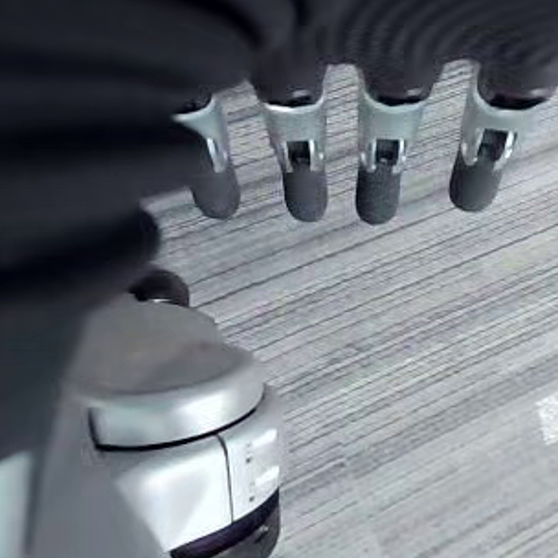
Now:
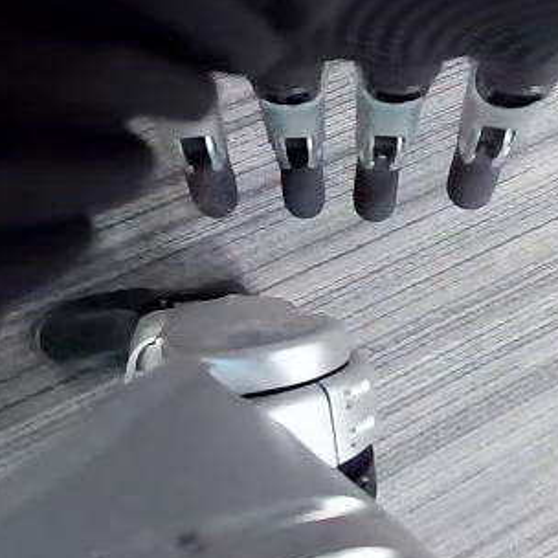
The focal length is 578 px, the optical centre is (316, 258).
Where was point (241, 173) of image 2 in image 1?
[242, 165]
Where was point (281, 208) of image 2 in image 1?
[282, 203]
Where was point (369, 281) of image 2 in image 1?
[361, 281]
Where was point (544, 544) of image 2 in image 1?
[507, 542]
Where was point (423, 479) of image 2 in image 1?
[399, 477]
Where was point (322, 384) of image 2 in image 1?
moved
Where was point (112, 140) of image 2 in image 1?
on the gripper
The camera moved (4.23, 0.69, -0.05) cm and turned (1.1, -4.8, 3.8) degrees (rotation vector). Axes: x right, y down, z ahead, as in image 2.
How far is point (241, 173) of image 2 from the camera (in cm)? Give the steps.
Match in image 1: (242, 165)
Lens distortion: small
Without the rotation = (242, 165) rotated by (-1.1, 4.8, -3.8) degrees = (285, 180)
Disparity in x = 285 - 241 = 44 px
Pixels from centre = 285 - 316 = -31 px
Depth = (focal length * move right - pixels from centre * move ahead) / disparity = (578 * 4.23 - (-31) * (-0.05)) / 44 = (2444.94 - 1.55) / 44 = 2443.39 / 44 = 55.5 cm
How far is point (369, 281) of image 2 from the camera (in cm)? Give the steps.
Match in image 1: (361, 281)
Lens distortion: small
Without the rotation = (361, 281) rotated by (-1.1, 4.8, -3.8) degrees = (412, 288)
Disparity in x = 412 - 369 = 43 px
Pixels from centre = 412 - 316 = 96 px
Depth = (focal length * move right - pixels from centre * move ahead) / disparity = (578 * 4.23 - 96 * (-0.05)) / 43 = (2444.94 - (-4.8)) / 43 = 2449.74 / 43 = 57.0 cm
